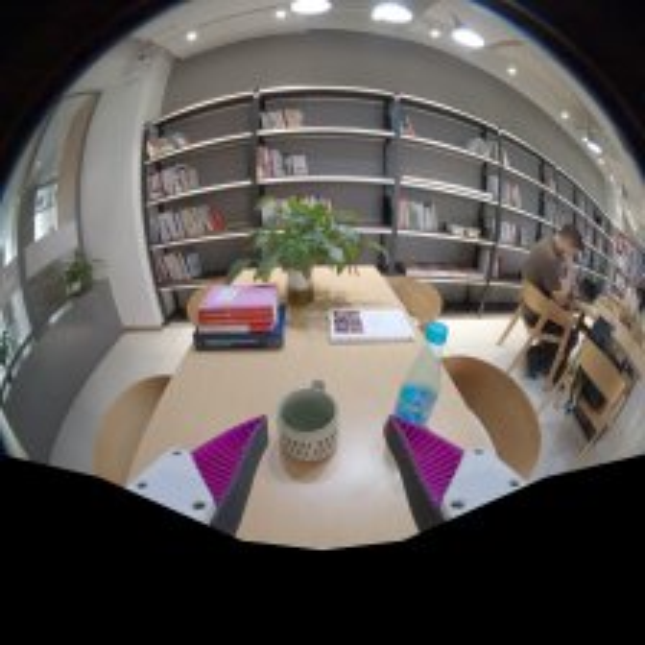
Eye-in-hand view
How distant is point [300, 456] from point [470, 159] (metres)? Around 2.76 meters, point to point.
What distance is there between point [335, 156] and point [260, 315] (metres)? The distance is about 1.84 meters.
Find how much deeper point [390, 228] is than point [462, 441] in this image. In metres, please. It's 1.53 meters farther away.
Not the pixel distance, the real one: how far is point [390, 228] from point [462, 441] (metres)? 1.84 meters or so.
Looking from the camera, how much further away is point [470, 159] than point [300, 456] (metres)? It's 1.41 meters farther away.
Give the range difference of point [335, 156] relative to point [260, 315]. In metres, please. Looks like 1.18 meters.
